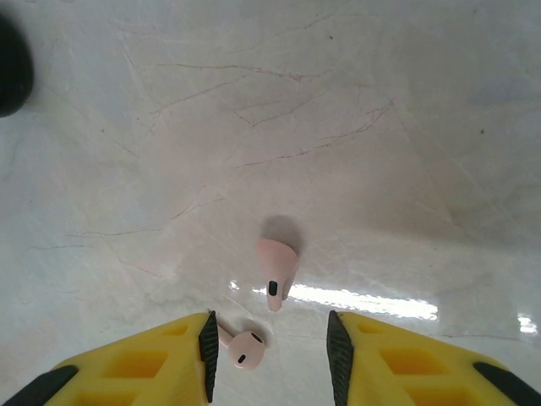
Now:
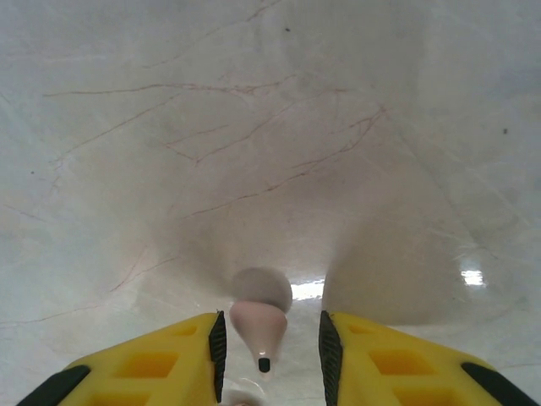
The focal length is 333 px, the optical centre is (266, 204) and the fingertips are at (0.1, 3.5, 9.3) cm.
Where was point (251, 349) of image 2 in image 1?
[267, 283]
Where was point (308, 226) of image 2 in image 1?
[325, 187]
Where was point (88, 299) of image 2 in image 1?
[154, 222]
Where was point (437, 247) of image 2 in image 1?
[421, 219]
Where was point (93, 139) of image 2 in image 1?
[183, 100]
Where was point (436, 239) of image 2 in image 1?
[421, 212]
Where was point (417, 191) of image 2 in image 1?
[410, 170]
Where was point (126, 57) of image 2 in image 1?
[218, 44]
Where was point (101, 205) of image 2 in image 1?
[179, 150]
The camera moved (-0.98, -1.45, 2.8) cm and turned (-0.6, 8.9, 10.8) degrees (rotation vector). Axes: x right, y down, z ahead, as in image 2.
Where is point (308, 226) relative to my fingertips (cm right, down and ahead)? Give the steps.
Same point in image 1: (325, 187)
Lens distortion: small
Without the rotation = (325, 187) rotated by (0.6, -8.9, -10.8) degrees = (269, 178)
Parallax in y = 178 − 226 = -48 px
Pixels from centre = 178 − 204 = -26 px
Depth = (focal length × move down − pixels from centre × move ahead) / parallax = (333 × (-1.45) − (-26) × 2.8) / (-48) = (-482.85 − (-72.8)) / (-48) = -410.05 / (-48) = 8.5 cm
Right of the camera = (x − centre x) × depth / focal length = (308 − 266) × 8.5 / 333 = 1.1 cm
Down from the camera = (y − centre y) × depth / focal length = (226 − 204) × 8.5 / 333 = 0.6 cm
Offset = (right, down, depth) − fingertips = (1.1, 0.6, 8.5) − (0.1, 3.5, 9.3) = (1.0, -2.9, -0.8) cm
Between the fingers? no
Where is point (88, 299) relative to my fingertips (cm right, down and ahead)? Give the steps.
Same point in image 1: (154, 222)
Lens distortion: small
Without the rotation = (154, 222) rotated by (0.6, -8.9, -10.8) degrees = (99, 247)
Parallax in y = 247 − 299 = -52 px
Pixels from centre = 247 − 204 = 43 px
Depth = (focal length × move down − pixels from centre × move ahead) / parallax = (333 × (-1.45) − 43 × 2.8) / (-52) = (-482.85 − 120.4) / (-52) = -603.25 / (-52) = 11.6 cm
Right of the camera = (x − centre x) × depth / focal length = (88 − 266) × 11.6 / 333 = -6.2 cm
Down from the camera = (y − centre y) × depth / focal length = (299 − 204) × 11.6 / 333 = 3.3 cm
Offset = (right, down, depth) − fingertips = (-6.2, 3.3, 11.6) − (0.1, 3.5, 9.3) = (-6.3, -0.2, 2.3) cm
Between the fingers? no
